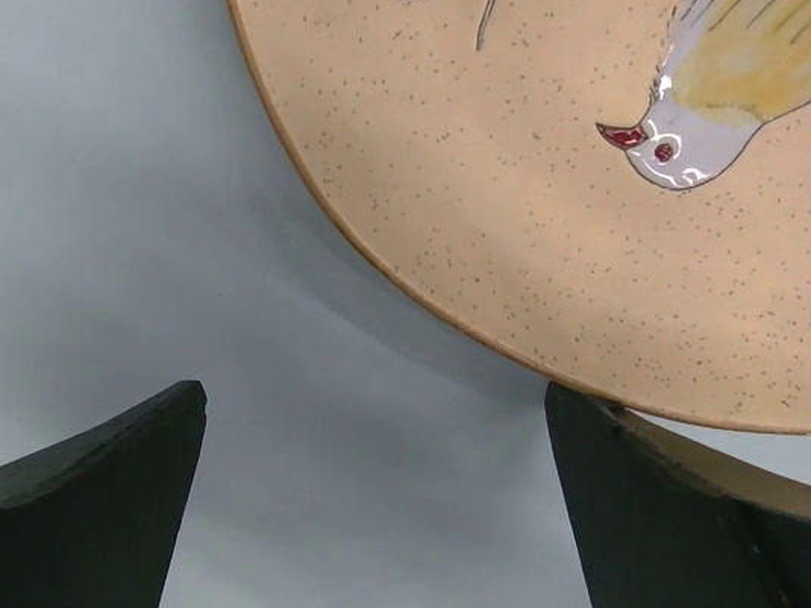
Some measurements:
- Estimate how far the beige plate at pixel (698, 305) sits to the left or right of the gripper tips. Use centimeters.
= 6.5 to the right
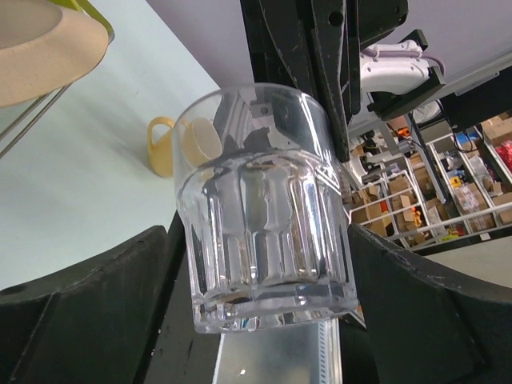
- Estimate how far the beige plate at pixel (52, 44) sits to the left or right of the gripper tips. Use centimeters.
= 17.3 to the left
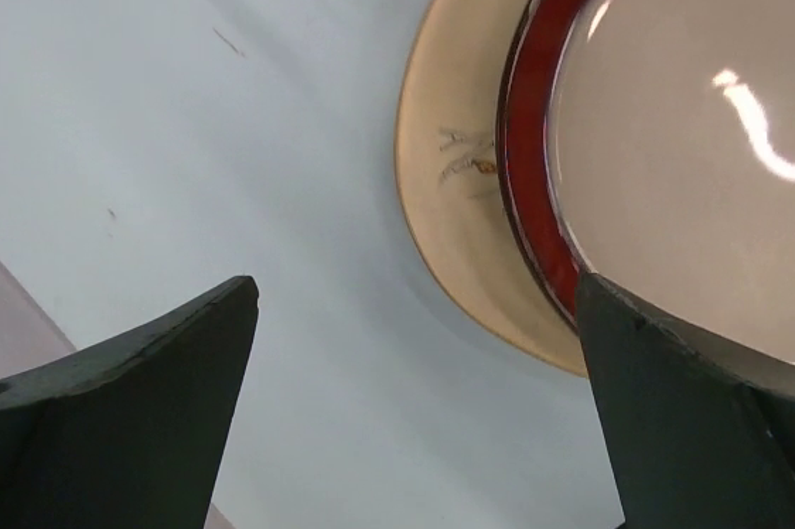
- Estimate how far the beige plate at pixel (449, 190) sits to the left or right of the gripper tips. Use centimeters.
= 1.5 to the right
